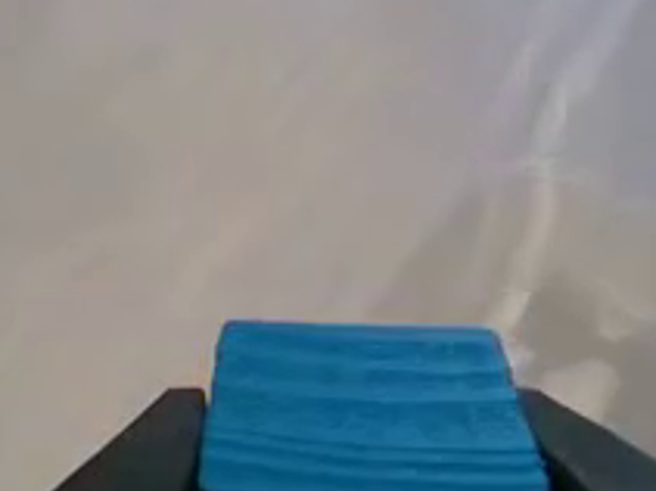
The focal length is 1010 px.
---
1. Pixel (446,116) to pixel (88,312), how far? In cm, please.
approx. 12.1 cm
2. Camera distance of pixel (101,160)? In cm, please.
approx. 31.4 cm
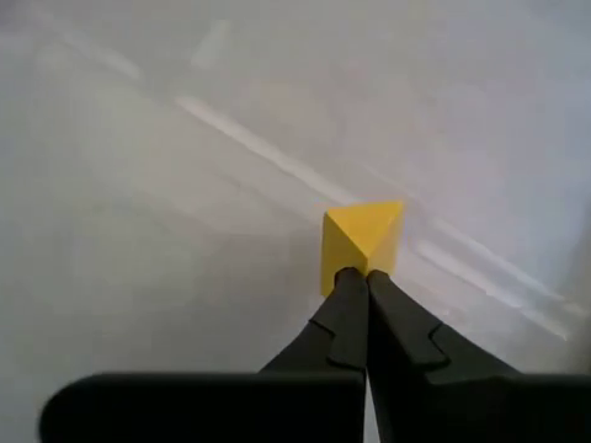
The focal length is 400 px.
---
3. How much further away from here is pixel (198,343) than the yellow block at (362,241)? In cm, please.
approx. 5.6 cm
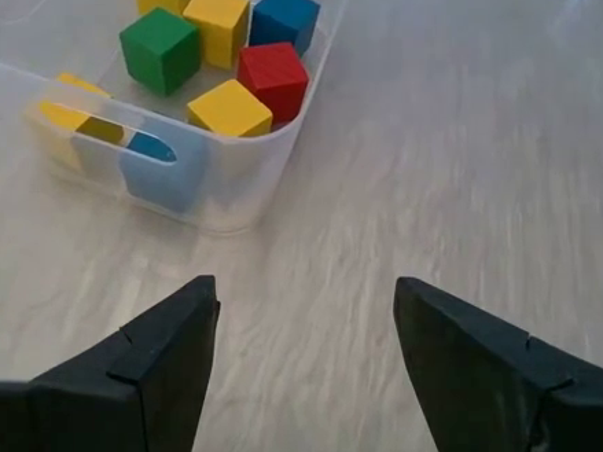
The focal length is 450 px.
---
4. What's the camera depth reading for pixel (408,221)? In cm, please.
approx. 23.6 cm
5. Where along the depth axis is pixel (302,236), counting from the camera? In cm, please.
approx. 22.0 cm
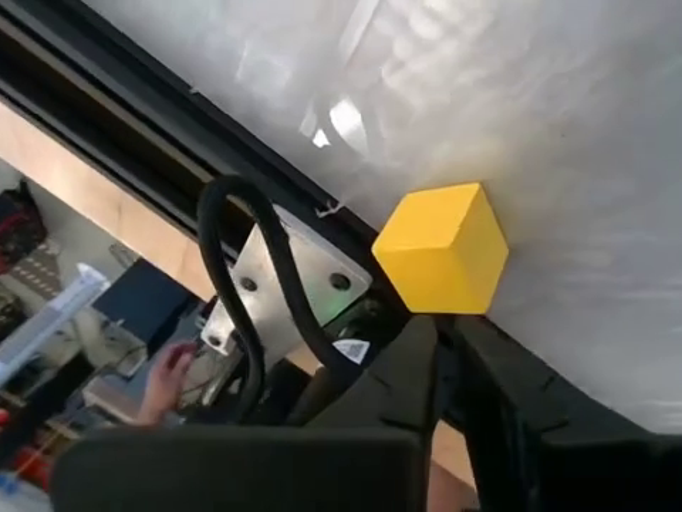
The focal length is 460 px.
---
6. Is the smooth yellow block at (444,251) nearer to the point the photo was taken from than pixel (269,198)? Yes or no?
yes
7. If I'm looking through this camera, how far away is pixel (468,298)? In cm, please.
approx. 13.3 cm
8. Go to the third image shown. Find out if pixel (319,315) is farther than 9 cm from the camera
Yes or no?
yes
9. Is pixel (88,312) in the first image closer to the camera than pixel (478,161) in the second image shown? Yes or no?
no
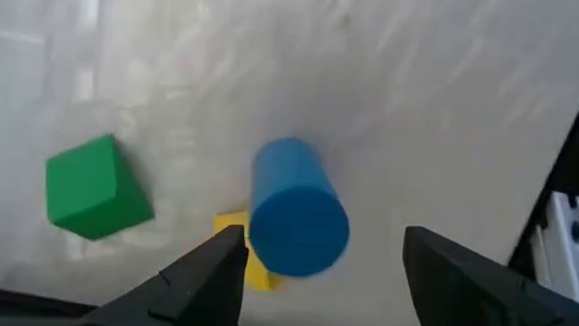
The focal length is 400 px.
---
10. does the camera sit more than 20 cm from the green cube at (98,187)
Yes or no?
no
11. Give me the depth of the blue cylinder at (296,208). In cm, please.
approx. 11.2 cm
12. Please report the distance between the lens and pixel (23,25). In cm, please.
approx. 14.4 cm
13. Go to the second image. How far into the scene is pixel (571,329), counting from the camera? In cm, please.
approx. 18.0 cm
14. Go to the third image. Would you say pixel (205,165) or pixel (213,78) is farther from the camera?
pixel (213,78)
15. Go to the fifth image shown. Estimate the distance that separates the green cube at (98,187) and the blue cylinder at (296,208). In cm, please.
approx. 8.1 cm
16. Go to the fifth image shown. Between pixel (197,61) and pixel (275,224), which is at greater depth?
pixel (197,61)
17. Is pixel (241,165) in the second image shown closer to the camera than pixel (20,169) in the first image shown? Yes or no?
yes
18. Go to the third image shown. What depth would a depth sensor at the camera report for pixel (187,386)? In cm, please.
approx. 8.1 cm
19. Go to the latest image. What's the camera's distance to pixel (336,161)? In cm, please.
approx. 17.1 cm
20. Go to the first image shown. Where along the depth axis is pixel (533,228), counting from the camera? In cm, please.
approx. 28.3 cm
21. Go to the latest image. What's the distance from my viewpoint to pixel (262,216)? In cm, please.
approx. 11.1 cm
